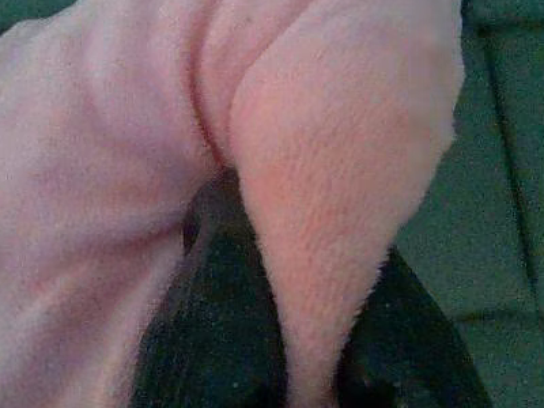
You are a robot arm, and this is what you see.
Can you tell how far the spot at pixel column 358, row 310 is from the camera?
(a) 2.6 inches
(b) 0.6 inches
(c) 1.0 inches
(d) 1.6 inches
Answer: (a) 2.6 inches
Can you tell how far the spot at pixel column 316, row 305 is from the camera?
(a) 2.6 inches
(b) 5.0 inches
(c) 9.7 inches
Answer: (a) 2.6 inches
Can you tell how far the spot at pixel column 520, row 309 is from the camera?
(a) 16.0 inches
(b) 4.2 inches
(c) 8.2 inches
(d) 2.1 inches
Answer: (a) 16.0 inches
Can you tell how far the spot at pixel column 244, row 354 is from the camera?
(a) 2.4 inches
(b) 1.6 inches
Answer: (a) 2.4 inches
Can you tell how far the spot at pixel column 15, row 53 is from the camera?
(a) 20.4 inches
(b) 9.6 inches
(c) 4.5 inches
(d) 43.4 inches
Answer: (c) 4.5 inches
